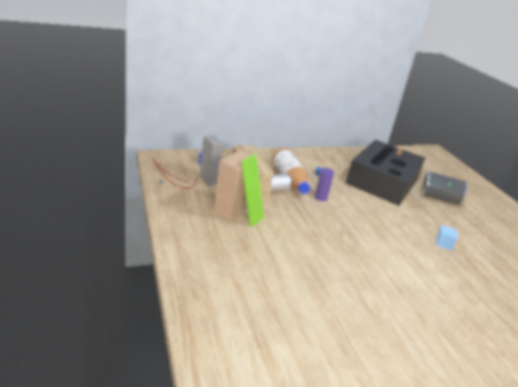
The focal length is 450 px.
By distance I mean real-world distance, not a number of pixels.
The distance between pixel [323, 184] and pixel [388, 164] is 22.9 centimetres.
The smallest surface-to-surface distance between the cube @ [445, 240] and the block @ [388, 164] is 13.8 centimetres.
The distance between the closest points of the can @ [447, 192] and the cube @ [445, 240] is 17.1 centimetres.
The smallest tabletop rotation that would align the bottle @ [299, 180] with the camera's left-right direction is 71°.
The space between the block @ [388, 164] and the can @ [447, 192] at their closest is 2.0 centimetres.
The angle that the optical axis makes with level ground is 32°.
